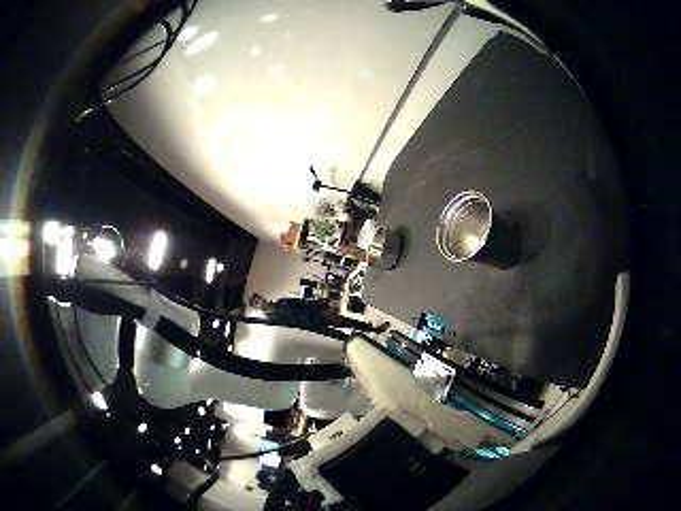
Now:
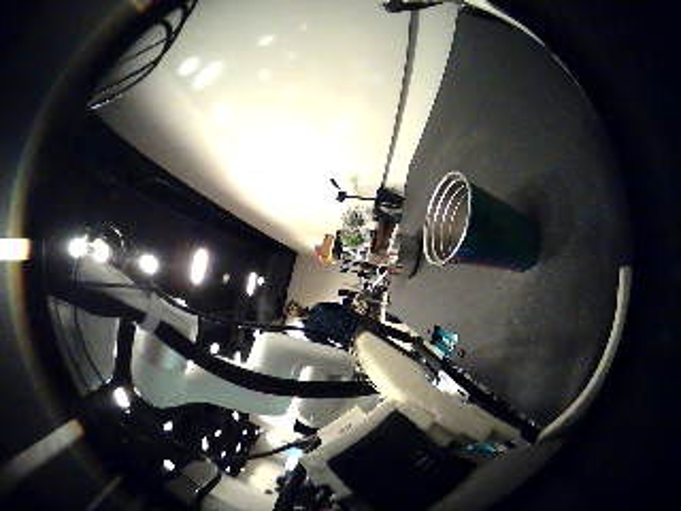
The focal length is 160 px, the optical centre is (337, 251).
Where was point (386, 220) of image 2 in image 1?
[357, 213]
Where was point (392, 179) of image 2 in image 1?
[370, 175]
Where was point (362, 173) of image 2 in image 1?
[341, 165]
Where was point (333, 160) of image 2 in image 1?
[314, 148]
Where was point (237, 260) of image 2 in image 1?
[196, 246]
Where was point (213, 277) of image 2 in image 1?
[171, 263]
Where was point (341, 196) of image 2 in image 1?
[317, 186]
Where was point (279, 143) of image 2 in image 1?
[262, 123]
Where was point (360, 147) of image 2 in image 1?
[346, 140]
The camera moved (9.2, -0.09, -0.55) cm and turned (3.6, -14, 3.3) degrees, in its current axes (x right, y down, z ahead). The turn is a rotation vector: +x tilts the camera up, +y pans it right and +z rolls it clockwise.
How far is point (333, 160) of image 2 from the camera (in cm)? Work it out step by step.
In image 1: (314, 148)
Lens distortion: too large to triangulate
Depth by eye ≈ 113.2 cm
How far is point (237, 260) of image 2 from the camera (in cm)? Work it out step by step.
In image 1: (196, 246)
Lens distortion: too large to triangulate
Depth by eye ≈ 404.4 cm
